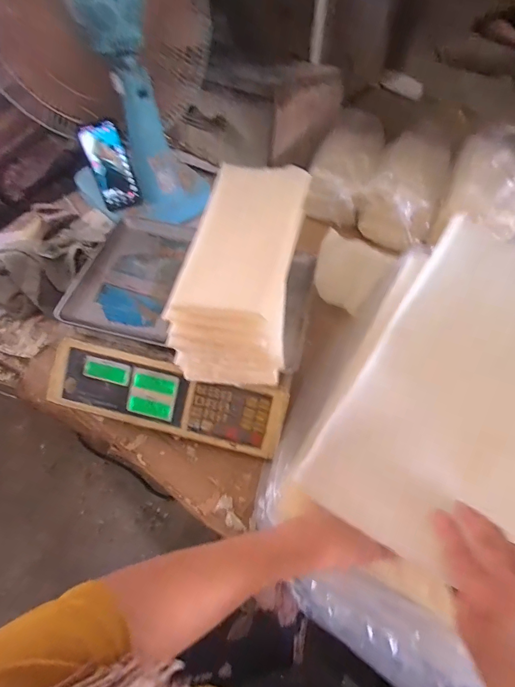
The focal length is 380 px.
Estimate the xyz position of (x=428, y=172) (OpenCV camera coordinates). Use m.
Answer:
(0.342, -0.341, 0.768)

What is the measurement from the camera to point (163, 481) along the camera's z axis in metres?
0.524

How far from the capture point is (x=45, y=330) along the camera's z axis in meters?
0.650

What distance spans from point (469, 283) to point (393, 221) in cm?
26.9

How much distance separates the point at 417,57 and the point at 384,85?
0.351ft

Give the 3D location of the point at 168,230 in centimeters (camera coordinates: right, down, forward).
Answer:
(-15.1, -19.2, 65.6)

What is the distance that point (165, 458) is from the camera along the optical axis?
21.14 inches

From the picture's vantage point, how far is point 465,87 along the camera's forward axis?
114.3cm

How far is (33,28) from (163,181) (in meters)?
0.340

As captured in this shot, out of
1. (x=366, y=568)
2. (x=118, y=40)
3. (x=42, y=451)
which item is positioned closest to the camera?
(x=366, y=568)

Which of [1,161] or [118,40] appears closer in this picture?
[118,40]

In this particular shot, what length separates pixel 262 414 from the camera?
522 millimetres

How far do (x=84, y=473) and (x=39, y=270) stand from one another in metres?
0.571

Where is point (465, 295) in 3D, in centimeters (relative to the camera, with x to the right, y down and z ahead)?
(27.7, -6.4, 51.3)

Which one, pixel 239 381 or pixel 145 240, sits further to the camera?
pixel 145 240

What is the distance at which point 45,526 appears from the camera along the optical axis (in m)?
0.927

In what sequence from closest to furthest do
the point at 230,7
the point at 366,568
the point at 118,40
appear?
the point at 366,568
the point at 118,40
the point at 230,7

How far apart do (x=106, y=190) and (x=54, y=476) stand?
72.4cm

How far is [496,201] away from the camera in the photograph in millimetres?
679

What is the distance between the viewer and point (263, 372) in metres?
0.453

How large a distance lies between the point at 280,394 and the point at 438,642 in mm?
330

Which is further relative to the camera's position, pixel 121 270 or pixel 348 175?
pixel 348 175

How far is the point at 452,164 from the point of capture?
789mm
